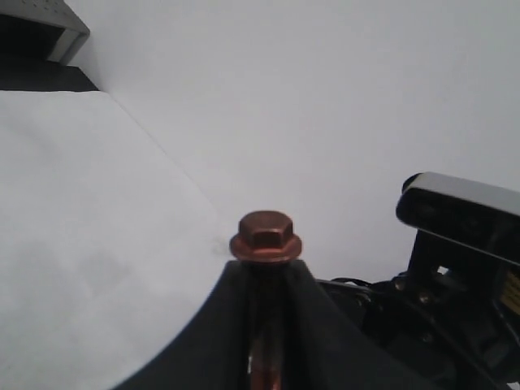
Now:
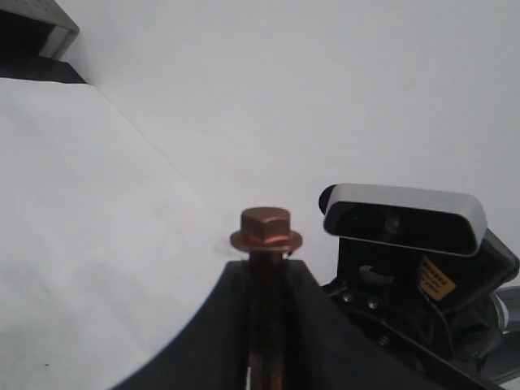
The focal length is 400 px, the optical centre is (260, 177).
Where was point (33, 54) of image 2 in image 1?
[41, 59]
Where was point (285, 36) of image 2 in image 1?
[314, 44]
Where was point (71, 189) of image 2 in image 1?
[88, 213]
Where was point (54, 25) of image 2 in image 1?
[64, 28]
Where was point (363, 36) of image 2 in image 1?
[399, 46]
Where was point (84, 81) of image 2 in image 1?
[95, 87]
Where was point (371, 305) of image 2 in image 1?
moved
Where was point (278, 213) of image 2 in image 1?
moved
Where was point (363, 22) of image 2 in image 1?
[400, 30]
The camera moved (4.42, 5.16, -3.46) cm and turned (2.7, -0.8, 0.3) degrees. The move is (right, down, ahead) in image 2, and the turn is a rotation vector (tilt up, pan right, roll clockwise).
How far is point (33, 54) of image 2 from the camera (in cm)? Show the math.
In image 1: (41, 59)
Lens distortion: small
Corrected for the turn = (41, 59) rotated by (-2.7, 0.8, -0.3) degrees = (50, 81)
Parallax in y = 81 - 54 = 27 px
Pixels from centre = 81 - 177 = -96 px
Depth = (focal length * move down - pixels from centre * move ahead) / parallax = (400 * 5.16 - (-96) * (-3.46)) / 27 = (2064 - 332.16) / 27 = 1731.84 / 27 = 64.1 cm
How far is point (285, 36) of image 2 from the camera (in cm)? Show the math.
In image 1: (314, 44)
Lens distortion: small
Corrected for the turn = (314, 44) rotated by (-2.7, 0.8, -0.3) degrees = (318, 64)
Parallax in x = 318 - 285 = 33 px
Pixels from centre = 318 - 260 = 58 px
Depth = (focal length * move right - pixels from centre * move ahead) / parallax = (400 * 4.42 - 58 * (-3.46)) / 33 = (1768 - (-200.68)) / 33 = 1968.68 / 33 = 59.7 cm
